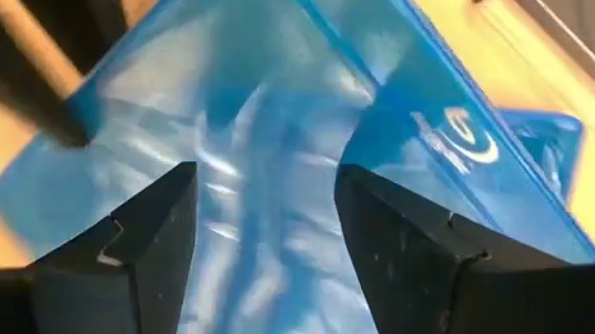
[request] Which way is the printed logo @ x=462, y=135 from the fingertips, left or right, and how far? I need it in m. Roughly is fine.
[reply] Right by 0.05 metres
[request] What's the distance from my viewpoint to the printed logo @ x=462, y=135? I need it in m. Roughly is fine.
[reply] Roughly 0.11 metres
[request] Wrist camera view: which way, up or down, to aim the gripper at the printed logo @ x=462, y=135?
[reply] Up
